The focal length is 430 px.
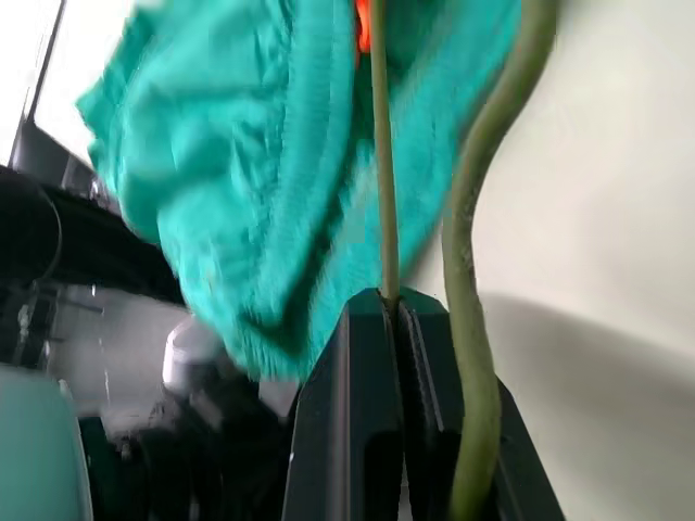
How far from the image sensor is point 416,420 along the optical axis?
0.063m

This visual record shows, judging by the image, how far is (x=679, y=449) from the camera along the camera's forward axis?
0.097 metres

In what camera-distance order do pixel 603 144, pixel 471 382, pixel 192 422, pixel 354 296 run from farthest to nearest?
pixel 192 422 → pixel 603 144 → pixel 354 296 → pixel 471 382

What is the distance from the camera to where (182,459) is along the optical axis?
0.873ft

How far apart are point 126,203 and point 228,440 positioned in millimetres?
177

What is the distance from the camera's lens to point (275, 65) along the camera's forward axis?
0.448ft

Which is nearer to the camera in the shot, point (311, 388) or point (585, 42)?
point (311, 388)

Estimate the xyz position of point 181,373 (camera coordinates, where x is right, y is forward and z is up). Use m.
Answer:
(-0.143, 0.378, -0.100)

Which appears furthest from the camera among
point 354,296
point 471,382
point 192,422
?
point 192,422

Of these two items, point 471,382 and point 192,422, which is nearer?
point 471,382

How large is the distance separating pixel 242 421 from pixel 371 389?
0.273 metres

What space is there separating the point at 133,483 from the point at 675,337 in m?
0.269

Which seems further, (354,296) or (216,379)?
(216,379)

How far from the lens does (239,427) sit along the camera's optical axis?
0.985 ft

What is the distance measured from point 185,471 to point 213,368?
0.133 meters

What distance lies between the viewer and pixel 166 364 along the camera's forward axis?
395 millimetres

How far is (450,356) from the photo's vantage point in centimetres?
6.4

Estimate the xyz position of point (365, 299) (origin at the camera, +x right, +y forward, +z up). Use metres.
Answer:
(0.004, 0.080, -0.007)

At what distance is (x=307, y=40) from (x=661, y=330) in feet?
0.405

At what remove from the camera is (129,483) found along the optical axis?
0.242 metres

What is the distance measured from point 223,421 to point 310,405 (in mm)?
262

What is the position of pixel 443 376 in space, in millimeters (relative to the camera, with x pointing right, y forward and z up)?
(14, 62, -17)

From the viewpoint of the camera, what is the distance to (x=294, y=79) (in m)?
0.132
